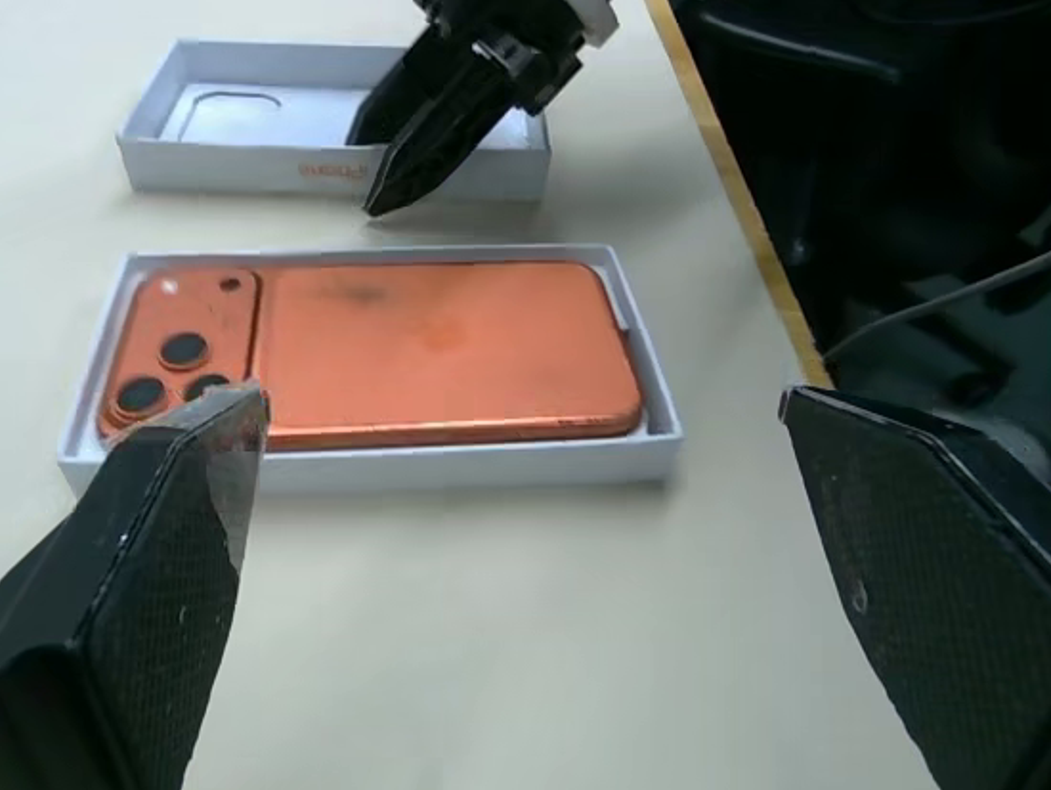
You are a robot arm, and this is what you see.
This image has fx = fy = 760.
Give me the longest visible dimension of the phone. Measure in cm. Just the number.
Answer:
15.7
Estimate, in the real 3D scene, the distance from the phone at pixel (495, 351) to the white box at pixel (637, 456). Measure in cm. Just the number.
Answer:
5.3
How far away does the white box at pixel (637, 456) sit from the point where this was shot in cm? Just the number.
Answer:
21.3
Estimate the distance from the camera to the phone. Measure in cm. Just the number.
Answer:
23.4
